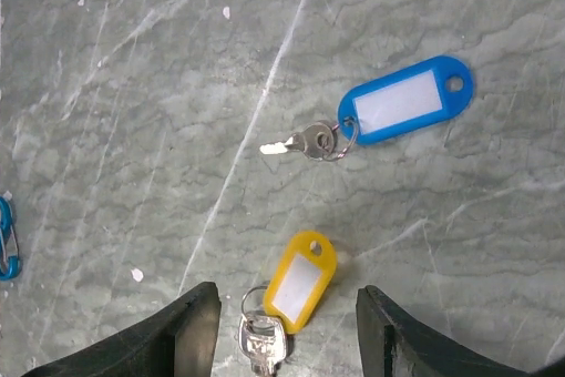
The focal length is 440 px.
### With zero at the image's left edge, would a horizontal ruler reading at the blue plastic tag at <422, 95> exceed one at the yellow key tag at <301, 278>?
Yes.

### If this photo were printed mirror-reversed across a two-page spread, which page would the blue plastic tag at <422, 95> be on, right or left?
Left.

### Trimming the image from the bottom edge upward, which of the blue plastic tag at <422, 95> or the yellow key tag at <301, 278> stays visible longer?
The blue plastic tag.

